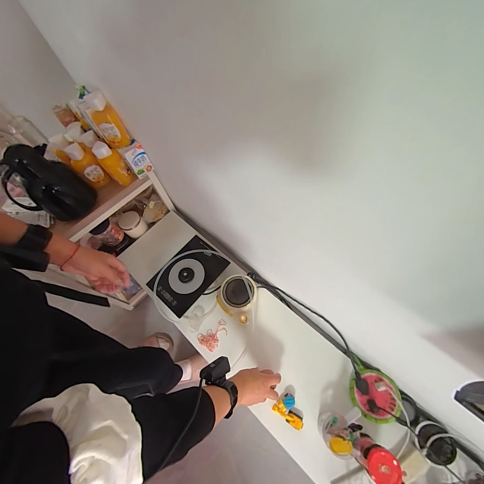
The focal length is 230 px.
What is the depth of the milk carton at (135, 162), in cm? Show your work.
Opposite edges: (126, 147), (146, 174)
True size ≈ 11.8 cm
Size in the image = sqrt((146 - 126)^2 + (174 - 147)^2) = 34 px
Depth = focal length * true size / size in the image = 230 * 11.8 / 34 = 79.8 cm
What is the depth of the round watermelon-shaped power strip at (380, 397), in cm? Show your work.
Opposite edges: (375, 369), (375, 423)
True size ≈ 14.3 cm
Size in the image = 423 - 369 = 54 px
Depth = focal length * true size / size in the image = 230 * 14.3 / 54 = 60.9 cm
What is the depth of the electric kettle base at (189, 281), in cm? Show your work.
Opposite edges: (213, 247), (163, 303)
True size ≈ 26.9 cm
Size in the image = sqrt((213 - 163)^2 + (303 - 247)^2) = 75 px
Depth = focal length * true size / size in the image = 230 * 26.9 / 75 = 82.5 cm
